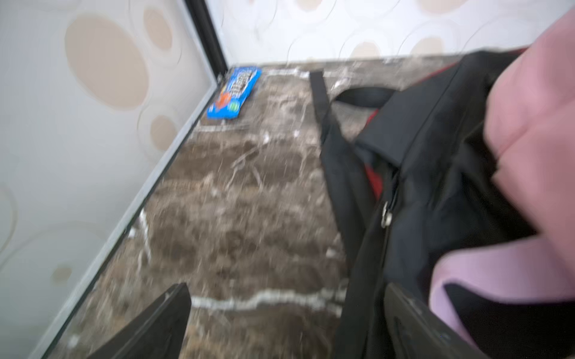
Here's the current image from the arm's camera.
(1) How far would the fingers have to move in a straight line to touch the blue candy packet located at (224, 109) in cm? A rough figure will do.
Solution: 30
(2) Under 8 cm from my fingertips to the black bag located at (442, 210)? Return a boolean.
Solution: False
